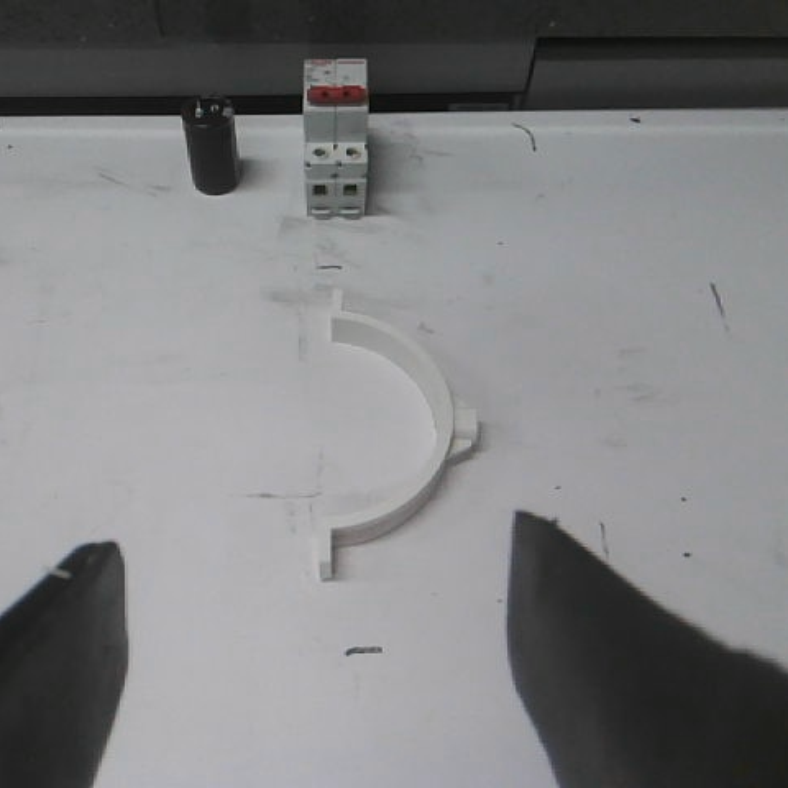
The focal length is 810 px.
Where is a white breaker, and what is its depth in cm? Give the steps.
Location: (335, 82)
Edges: (336, 59), (336, 214)
Size in pixels = 214 − 59 = 155 px
Actual size ≈ 8.4 cm
Depth = focal length × actual size ÷ size in pixels = 810 × 8.4 ÷ 155 = 43.9 cm
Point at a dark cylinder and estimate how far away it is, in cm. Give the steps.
Location: (207, 115)
Edges: (206, 98), (216, 194)
Size in pixels = √((216 − 206)² + (194 − 98)²) = 97 px
Actual size ≈ 5.6 cm
Depth = focal length × actual size ÷ size in pixels = 810 × 5.6 ÷ 97 = 46.8 cm
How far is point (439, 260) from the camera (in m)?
0.46
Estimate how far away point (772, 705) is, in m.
0.07
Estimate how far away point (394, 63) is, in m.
0.51
